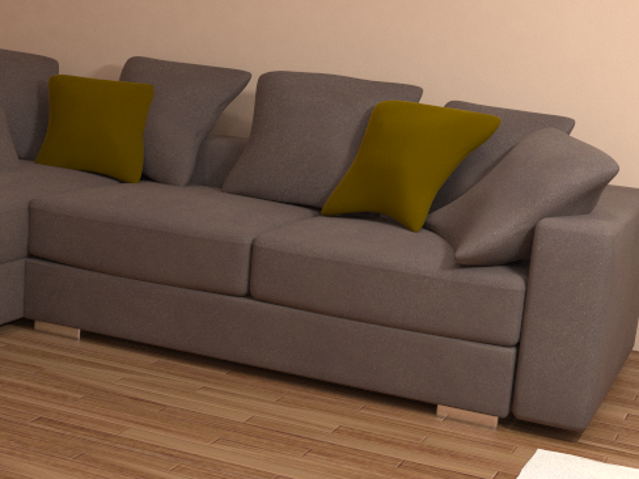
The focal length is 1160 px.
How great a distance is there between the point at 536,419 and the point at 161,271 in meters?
1.50

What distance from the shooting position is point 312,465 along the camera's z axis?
3590mm

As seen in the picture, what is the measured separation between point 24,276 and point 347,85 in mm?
1604

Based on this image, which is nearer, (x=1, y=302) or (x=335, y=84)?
(x=1, y=302)

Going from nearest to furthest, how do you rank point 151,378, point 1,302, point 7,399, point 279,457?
1. point 279,457
2. point 7,399
3. point 151,378
4. point 1,302

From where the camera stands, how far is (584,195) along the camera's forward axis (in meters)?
3.96

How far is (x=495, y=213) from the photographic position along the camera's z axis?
13.1 feet

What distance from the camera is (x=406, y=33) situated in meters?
5.45

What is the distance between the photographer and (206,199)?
478 cm

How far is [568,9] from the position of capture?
516 cm

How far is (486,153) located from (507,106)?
2.46 feet

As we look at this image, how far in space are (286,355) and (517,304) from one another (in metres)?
0.90

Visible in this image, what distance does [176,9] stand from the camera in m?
5.89

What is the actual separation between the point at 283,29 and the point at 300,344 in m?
2.00

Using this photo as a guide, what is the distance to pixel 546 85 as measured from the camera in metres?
5.24

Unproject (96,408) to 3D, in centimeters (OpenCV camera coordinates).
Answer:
(-76, 57, 391)

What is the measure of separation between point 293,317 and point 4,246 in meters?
1.20

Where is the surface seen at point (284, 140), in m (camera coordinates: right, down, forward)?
(-0.15, -0.42, 4.99)

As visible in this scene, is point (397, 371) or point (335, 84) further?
point (335, 84)

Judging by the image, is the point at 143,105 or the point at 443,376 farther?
the point at 143,105

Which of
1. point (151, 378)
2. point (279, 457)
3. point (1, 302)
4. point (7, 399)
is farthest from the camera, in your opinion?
point (1, 302)

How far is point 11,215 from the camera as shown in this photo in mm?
4551

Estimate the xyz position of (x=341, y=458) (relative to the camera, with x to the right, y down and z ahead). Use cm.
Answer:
(7, 69, 366)
